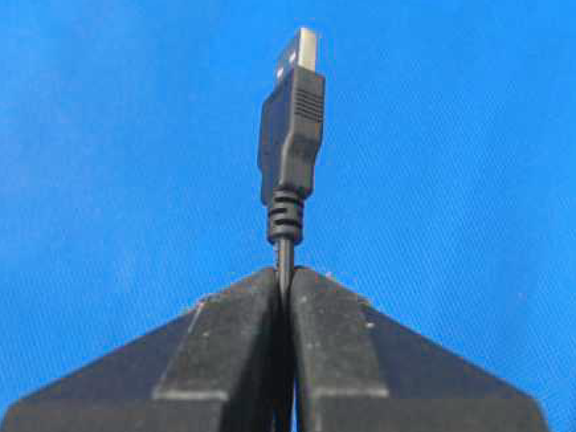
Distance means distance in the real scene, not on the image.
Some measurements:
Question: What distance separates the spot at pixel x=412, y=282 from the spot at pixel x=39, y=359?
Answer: I'd say 0.110 metres.

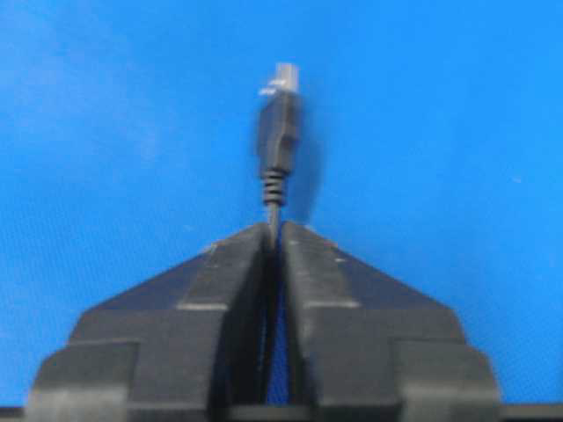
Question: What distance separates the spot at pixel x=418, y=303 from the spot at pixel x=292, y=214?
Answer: I'd say 0.070 metres.

